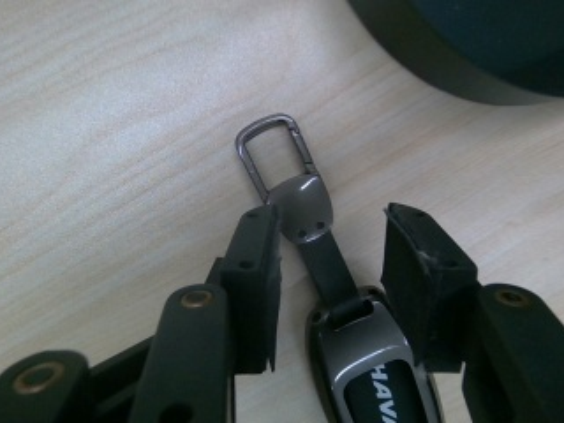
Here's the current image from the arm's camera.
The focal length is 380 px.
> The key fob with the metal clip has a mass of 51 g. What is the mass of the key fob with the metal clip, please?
51 g
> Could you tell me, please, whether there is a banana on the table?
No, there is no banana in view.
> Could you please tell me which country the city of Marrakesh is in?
Morocco
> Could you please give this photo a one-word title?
Keychain
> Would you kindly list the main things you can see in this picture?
Gripper jaws, key fob with clip, dark round object, wooden surface
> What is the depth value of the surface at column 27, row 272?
The camera is 12.5cm from the surface at column 27, row 272.
